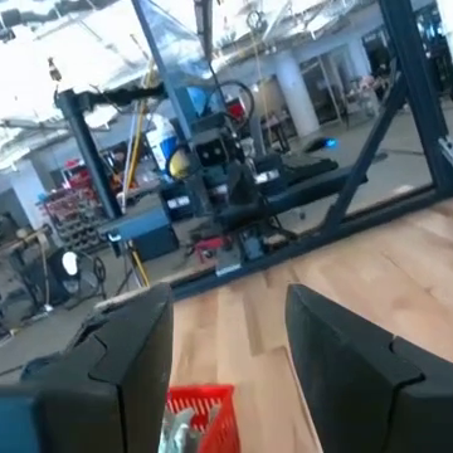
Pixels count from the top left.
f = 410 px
To aim the arm at the red basket at 199,397, jog it 0.6 cm to the left and 19.1 cm down.
Measured along the approach axis, the fingertips are short of the red basket at 199,397 by 17.4 cm.
